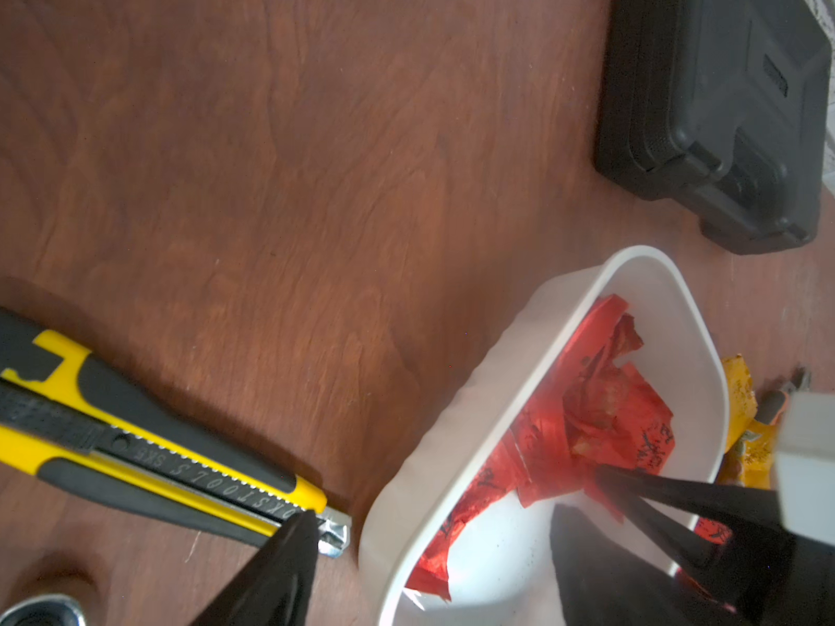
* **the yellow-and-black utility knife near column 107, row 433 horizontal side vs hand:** left
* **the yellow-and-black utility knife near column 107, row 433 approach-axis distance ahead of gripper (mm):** 34
